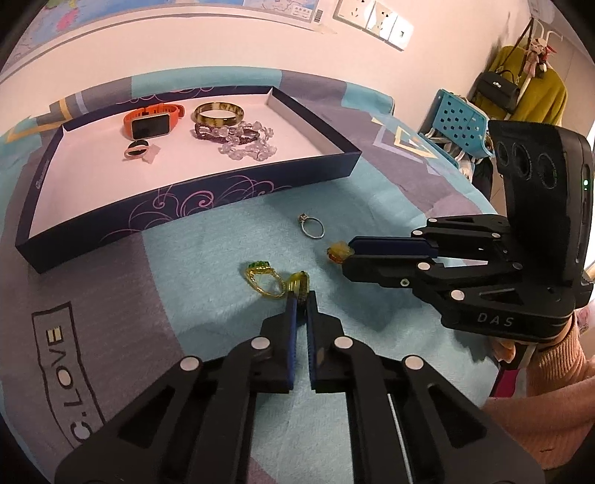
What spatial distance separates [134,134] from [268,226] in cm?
17.3

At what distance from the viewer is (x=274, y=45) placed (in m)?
0.288

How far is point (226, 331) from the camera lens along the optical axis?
108mm

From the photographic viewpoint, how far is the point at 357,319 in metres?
0.133

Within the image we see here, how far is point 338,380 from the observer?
6.6cm

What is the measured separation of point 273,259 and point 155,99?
0.243 meters

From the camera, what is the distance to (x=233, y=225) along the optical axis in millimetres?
151

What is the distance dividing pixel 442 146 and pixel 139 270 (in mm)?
981

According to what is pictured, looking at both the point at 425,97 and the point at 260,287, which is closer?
the point at 260,287

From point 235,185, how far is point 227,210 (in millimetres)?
20

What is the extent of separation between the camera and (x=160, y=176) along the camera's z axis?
0.512 feet

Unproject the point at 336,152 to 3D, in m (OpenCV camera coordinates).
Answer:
(0.040, -0.094, 0.230)

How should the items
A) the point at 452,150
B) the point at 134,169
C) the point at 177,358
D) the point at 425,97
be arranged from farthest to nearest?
1. the point at 452,150
2. the point at 425,97
3. the point at 134,169
4. the point at 177,358

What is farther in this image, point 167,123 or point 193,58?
point 193,58

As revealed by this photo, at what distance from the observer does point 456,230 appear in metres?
0.134

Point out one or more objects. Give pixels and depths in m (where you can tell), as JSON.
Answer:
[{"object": "green ring", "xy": [297, 283]}, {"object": "chair", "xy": [459, 124], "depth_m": 0.605}]

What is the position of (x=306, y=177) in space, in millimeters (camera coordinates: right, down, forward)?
(7, -54, 189)

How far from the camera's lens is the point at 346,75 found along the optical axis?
41.2 cm
